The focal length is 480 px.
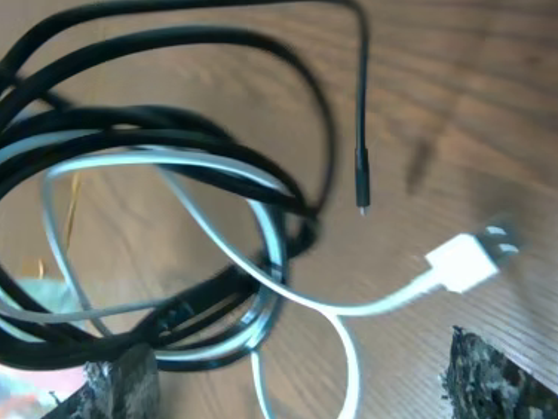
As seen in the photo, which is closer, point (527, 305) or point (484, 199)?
point (527, 305)

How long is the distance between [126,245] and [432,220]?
0.505 m

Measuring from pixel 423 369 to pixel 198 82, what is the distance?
36.9cm

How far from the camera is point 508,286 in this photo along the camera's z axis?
0.674 feet

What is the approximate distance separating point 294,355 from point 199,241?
6.97 inches

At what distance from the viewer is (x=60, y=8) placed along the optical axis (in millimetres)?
820

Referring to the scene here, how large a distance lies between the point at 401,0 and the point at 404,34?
0.021 metres

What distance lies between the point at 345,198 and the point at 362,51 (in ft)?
0.299

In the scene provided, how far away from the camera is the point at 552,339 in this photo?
0.616 feet

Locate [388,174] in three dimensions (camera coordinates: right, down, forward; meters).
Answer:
(0.061, -0.020, 0.269)

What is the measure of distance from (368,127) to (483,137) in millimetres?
77

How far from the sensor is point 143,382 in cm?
8.1

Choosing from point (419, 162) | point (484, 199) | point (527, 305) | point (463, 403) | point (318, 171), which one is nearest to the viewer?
point (463, 403)

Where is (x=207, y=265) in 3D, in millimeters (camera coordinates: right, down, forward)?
(-66, 52, 449)

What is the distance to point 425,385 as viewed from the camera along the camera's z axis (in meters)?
0.237

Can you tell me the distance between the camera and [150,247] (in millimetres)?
579

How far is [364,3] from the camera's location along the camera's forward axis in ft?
0.976

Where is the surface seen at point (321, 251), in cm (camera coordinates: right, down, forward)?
(2.8, 2.7, 31.3)

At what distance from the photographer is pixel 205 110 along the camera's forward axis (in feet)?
1.570

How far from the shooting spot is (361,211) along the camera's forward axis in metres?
0.285

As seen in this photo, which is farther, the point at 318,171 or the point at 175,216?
the point at 175,216

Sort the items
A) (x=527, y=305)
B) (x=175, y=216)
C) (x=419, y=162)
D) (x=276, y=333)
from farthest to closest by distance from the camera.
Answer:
(x=175, y=216)
(x=276, y=333)
(x=419, y=162)
(x=527, y=305)

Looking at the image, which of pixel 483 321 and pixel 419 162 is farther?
pixel 419 162
